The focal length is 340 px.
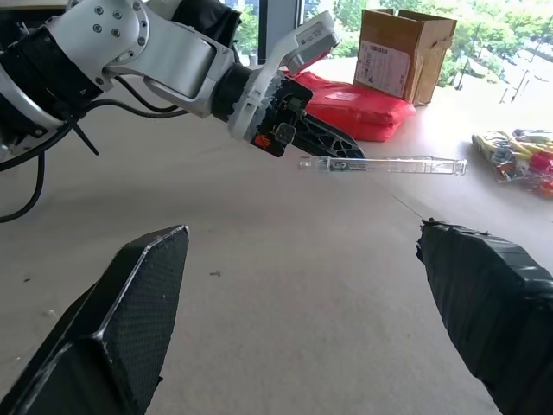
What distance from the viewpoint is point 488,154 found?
0.431 metres

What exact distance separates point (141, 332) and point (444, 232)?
3.06 inches

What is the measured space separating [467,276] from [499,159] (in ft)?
1.357

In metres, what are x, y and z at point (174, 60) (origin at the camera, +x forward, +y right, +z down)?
(0.248, -0.071, -0.108)

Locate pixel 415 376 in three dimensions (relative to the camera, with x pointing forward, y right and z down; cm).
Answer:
(20.2, 8.6, 10.2)

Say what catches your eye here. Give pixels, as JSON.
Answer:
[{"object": "case", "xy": [384, 164]}]

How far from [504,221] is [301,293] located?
0.754 feet

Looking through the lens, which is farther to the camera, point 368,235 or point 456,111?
point 456,111

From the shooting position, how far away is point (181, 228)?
9.9cm

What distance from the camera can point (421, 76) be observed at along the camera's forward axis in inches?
20.66

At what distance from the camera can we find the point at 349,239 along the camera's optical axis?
0.300 meters

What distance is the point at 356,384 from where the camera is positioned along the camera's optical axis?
0.198 m

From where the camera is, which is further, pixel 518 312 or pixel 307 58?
pixel 307 58

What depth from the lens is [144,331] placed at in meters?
0.070

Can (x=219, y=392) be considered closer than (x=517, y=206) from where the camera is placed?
Yes

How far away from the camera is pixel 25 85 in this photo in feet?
0.772

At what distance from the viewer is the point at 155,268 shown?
0.253ft
